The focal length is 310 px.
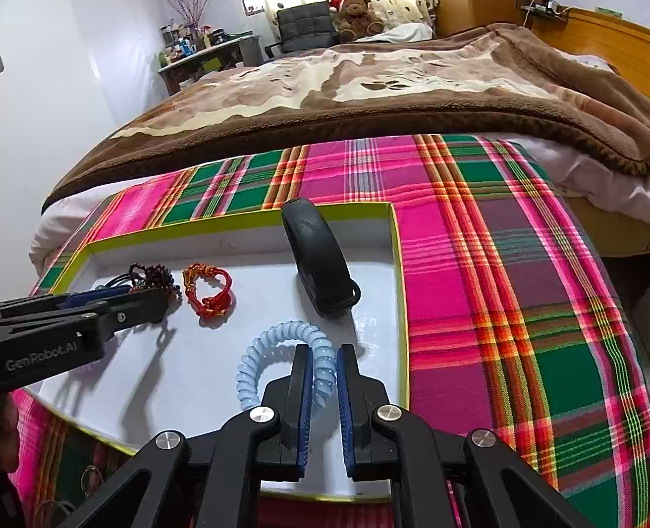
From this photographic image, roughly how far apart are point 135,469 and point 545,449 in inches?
5.92

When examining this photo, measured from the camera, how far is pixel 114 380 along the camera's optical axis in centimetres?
15.3

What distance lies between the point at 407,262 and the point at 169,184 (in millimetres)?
305

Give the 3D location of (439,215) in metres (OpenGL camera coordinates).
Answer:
(0.081, 0.035, -0.203)

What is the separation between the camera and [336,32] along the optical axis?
71.04 inches

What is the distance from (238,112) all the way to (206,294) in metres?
0.663

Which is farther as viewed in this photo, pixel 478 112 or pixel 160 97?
pixel 160 97

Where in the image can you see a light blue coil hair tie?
(255, 357)

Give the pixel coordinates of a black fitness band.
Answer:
(324, 268)

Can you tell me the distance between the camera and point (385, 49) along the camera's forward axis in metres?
1.248

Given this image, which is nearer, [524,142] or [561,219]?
[561,219]

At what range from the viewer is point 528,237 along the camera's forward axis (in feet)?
0.566

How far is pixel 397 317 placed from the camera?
6.05 inches

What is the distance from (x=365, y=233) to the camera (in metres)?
0.184

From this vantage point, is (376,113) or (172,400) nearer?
(172,400)

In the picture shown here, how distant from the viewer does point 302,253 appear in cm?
13.2

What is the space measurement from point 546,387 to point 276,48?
260.2cm

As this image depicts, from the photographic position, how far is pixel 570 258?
15.3 centimetres

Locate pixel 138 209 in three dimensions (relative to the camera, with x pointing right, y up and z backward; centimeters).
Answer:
(-22.3, 6.8, -31.5)
